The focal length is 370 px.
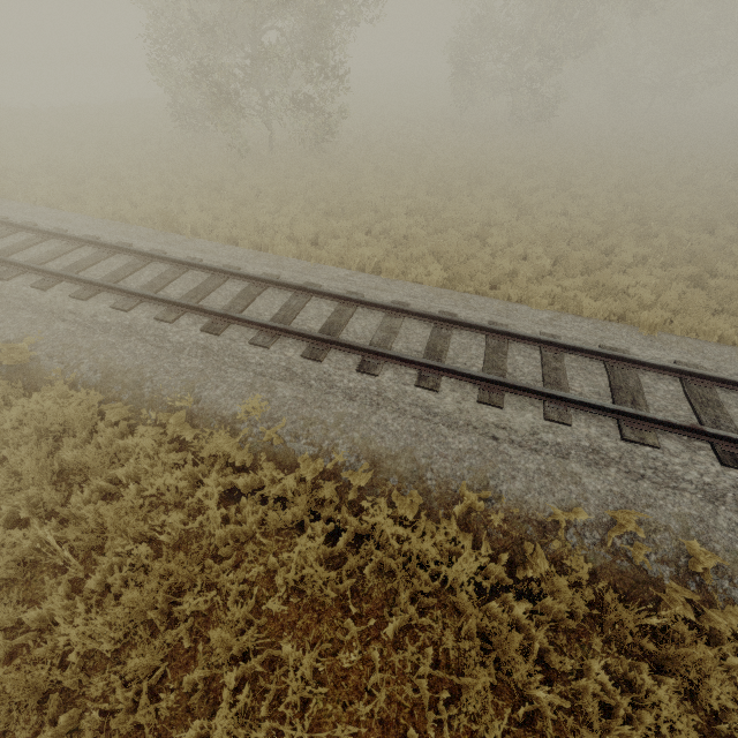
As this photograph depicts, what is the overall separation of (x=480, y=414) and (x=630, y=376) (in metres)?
3.18

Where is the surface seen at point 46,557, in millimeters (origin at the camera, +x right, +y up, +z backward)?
(-4176, -2443, -4781)

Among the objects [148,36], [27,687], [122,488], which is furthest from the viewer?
[148,36]

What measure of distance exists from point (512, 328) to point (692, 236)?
10.4 metres

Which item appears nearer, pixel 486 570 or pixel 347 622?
pixel 347 622

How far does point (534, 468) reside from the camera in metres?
5.50

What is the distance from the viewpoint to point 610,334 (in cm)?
816

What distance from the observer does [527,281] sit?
996 cm

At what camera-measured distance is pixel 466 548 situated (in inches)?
191

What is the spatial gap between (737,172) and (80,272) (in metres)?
30.3

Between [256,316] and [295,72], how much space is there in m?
24.1

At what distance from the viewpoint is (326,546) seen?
16.6 ft

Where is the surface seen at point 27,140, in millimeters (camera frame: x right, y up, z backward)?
(-16562, 11088, -17875)

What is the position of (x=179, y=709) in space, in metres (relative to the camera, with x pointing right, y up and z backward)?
(-1.95, -3.51, -3.80)

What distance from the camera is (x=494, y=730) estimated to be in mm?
3629

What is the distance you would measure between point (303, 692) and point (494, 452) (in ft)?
12.5

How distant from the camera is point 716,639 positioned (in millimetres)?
4395

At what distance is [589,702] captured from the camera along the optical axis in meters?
3.88

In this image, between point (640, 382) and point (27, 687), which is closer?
point (27, 687)

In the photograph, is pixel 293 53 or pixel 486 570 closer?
pixel 486 570

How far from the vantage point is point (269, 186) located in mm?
14820

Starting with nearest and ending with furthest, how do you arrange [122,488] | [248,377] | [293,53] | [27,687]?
1. [27,687]
2. [122,488]
3. [248,377]
4. [293,53]
